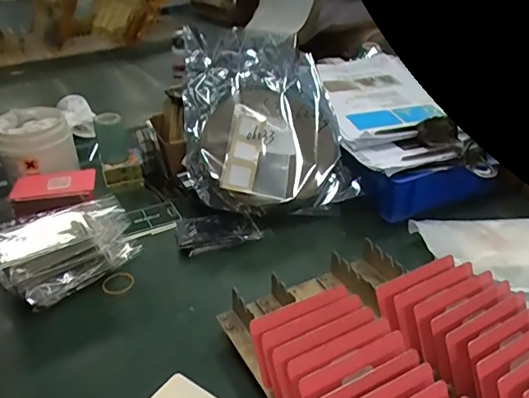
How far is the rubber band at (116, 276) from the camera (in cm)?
50.2
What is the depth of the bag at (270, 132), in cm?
62.3
